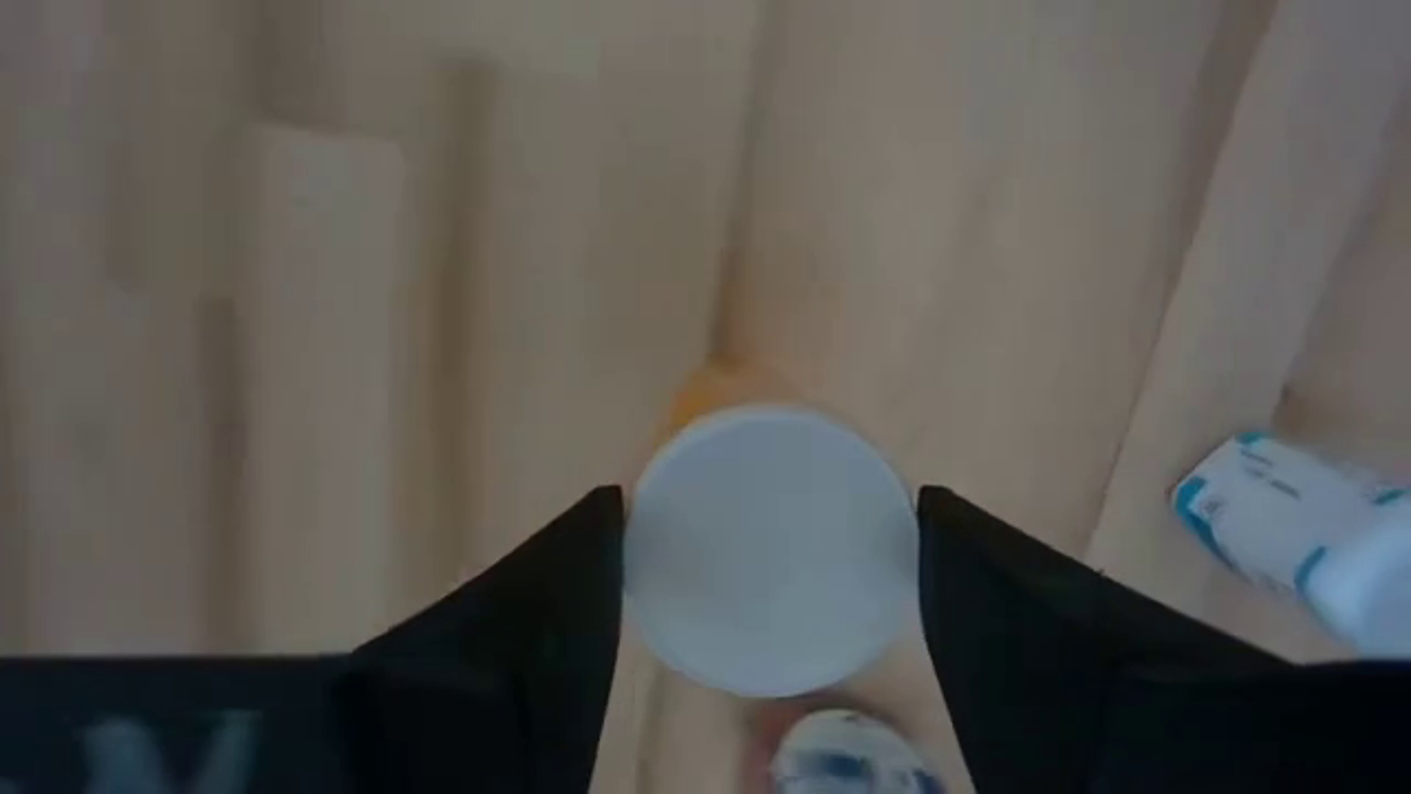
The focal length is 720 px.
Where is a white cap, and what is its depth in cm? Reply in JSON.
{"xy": [772, 519], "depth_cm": 10.1}
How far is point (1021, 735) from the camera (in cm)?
7.5
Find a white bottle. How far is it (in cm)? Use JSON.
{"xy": [1301, 519], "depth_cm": 19.3}
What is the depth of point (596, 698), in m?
0.086
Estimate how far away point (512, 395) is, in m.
0.217
